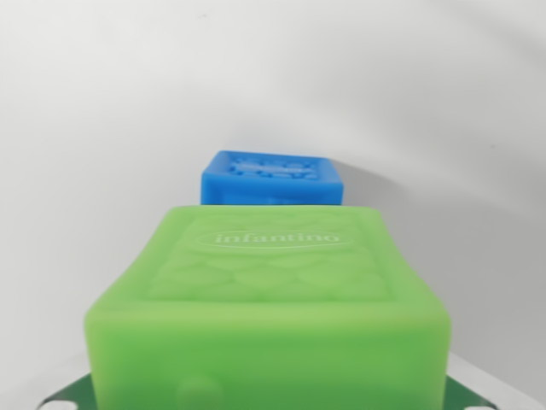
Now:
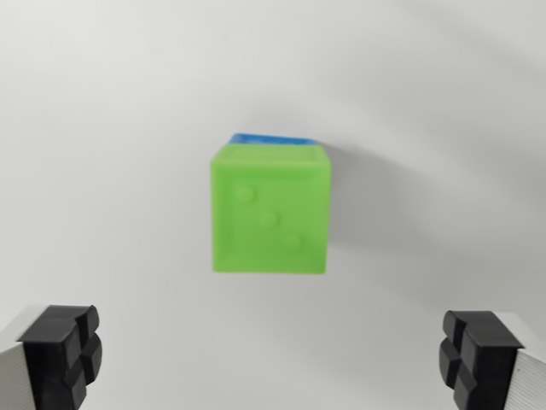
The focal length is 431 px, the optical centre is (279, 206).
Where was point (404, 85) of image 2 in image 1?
[459, 81]
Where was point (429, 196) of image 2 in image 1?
[489, 233]
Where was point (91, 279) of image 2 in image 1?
[30, 346]
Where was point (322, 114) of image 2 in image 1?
[342, 122]
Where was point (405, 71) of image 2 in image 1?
[460, 61]
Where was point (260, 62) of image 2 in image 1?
[253, 50]
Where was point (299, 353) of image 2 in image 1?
out of view
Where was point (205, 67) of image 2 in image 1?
[174, 58]
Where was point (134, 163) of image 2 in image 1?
[80, 192]
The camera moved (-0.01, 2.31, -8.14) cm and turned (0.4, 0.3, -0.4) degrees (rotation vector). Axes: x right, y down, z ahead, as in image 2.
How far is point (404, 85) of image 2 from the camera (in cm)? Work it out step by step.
Same point in image 1: (459, 81)
Lens distortion: small
Without the rotation = (459, 81) rotated by (-0.4, -0.3, 0.4) degrees = (457, 86)
Parallax in x = 457 - 404 = 53 px
Pixels from centre = 457 - 279 = 178 px
Depth = (focal length * move right - pixels from centre * move ahead) / parallax = (431 * (-0.01) - 178 * (-8.14)) / 53 = (-4.31 - (-1448.92)) / 53 = 1444.61 / 53 = 27.3 cm
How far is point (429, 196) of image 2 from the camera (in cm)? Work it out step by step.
Same point in image 1: (489, 233)
Lens distortion: small
Without the rotation = (489, 233) rotated by (-0.4, -0.3, 0.4) degrees = (486, 237)
Parallax in x = 486 - 429 = 57 px
Pixels from centre = 486 - 279 = 207 px
Depth = (focal length * move right - pixels from centre * move ahead) / parallax = (431 * (-0.01) - 207 * (-8.14)) / 57 = (-4.31 - (-1684.98)) / 57 = 1680.67 / 57 = 29.5 cm
